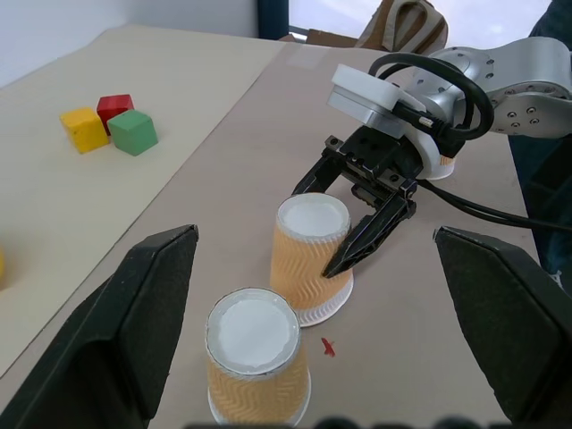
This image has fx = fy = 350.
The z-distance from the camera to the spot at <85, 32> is 0.75 m.
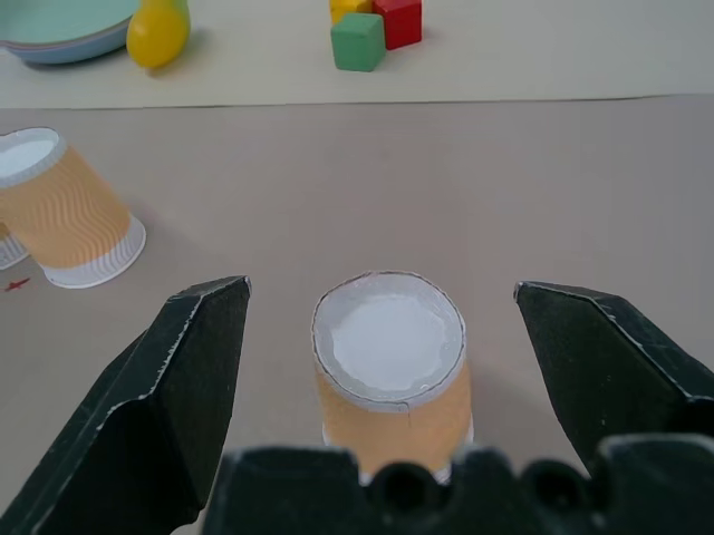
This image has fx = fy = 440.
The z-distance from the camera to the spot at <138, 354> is 0.06 m.
